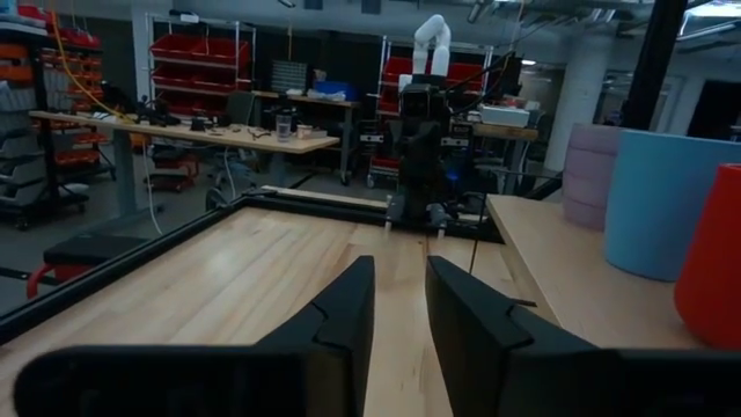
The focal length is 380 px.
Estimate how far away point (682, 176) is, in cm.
24.3
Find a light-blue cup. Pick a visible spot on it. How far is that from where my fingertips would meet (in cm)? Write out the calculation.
Where the fingertips would meet: at (407, 277), depth ~ 11.0 cm
Light-blue cup: at (667, 163), depth ~ 24.6 cm
Ahead = object depth - fingertip depth = 24.6 - 11.0 = 13.6 cm
Right of the fingertips ~ 18.5 cm
Down from the fingertips ~ -5.1 cm
Total distance = sqrt(ahead**2 + right**2 + down**2) = sqrt(13.6**2 + 18.5**2 + (-5.1)**2) = 23.5 cm
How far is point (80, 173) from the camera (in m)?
3.004
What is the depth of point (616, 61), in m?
4.619
